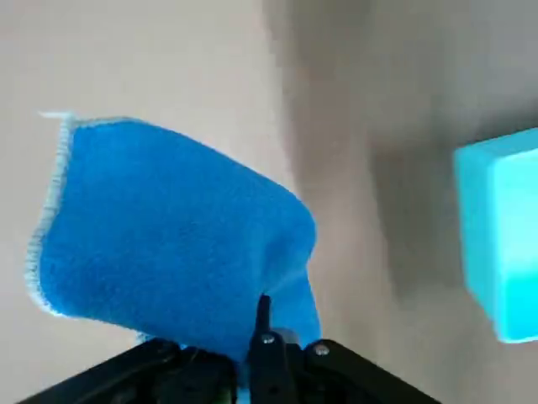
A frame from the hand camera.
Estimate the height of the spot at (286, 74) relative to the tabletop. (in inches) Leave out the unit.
0.0

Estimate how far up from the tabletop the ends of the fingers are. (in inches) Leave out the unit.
11.7

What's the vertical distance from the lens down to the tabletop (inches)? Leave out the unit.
16.8

